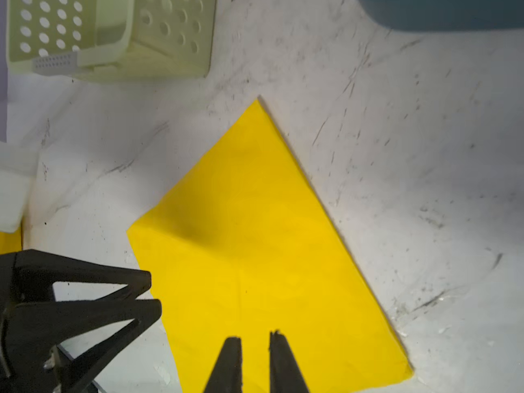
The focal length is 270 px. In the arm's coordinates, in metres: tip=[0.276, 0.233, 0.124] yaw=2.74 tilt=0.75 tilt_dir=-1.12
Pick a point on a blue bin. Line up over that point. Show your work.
Blue bin: pixel (469, 7)
Going straight down, the gripper lands at: (339, 273)
Error right in the picture ≈ 0.066 m
Error up in the picture ≈ 0.124 m
Picture right, in the arm's axes = (cos(yaw), sin(yaw)) = (cos(2.74), sin(2.74)) = (-0.920, 0.391)
Picture up, in the arm's axes = (-sin(yaw), cos(yaw)) = (-0.391, -0.920)
Move = error right × picture right + error up × picture up = 0.066 × (-0.920, 0.391) + 0.124 × (-0.391, -0.920) = (-0.109, -0.088) m
New position = tip + move = (0.276, 0.233) + (-0.109, -0.088) = (0.167, 0.145) m
Distance to move = √((-0.109)² + (-0.088)²) = 0.140 m
Lined up to begin with (within 0.02 m)? 0.140 ≥ 0.02, so no
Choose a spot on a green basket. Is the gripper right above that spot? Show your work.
Green basket: pixel (109, 19)
Going straight down, the gripper lands at: (339, 273)
Error right in the picture ≈ -0.258 m
Error up in the picture ≈ 0.237 m
Picture right, in the arm's axes = (cos(yaw), sin(yaw)) = (cos(2.74), sin(2.74)) = (-0.920, 0.391)
Picture up, in the arm's axes = (-sin(yaw), cos(yaw)) = (-0.391, -0.920)
Move = error right × picture right + error up × picture up = -0.258 × (-0.920, 0.391) + 0.237 × (-0.391, -0.920) = (0.145, -0.319) m
New position = tip + move = (0.276, 0.233) + (0.145, -0.319) = (0.421, -0.086) m
Distance to move = √(0.145² + (-0.319)²) = 0.350 m
Lined up (within 0.02 m)? 0.350 ≥ 0.02, so no
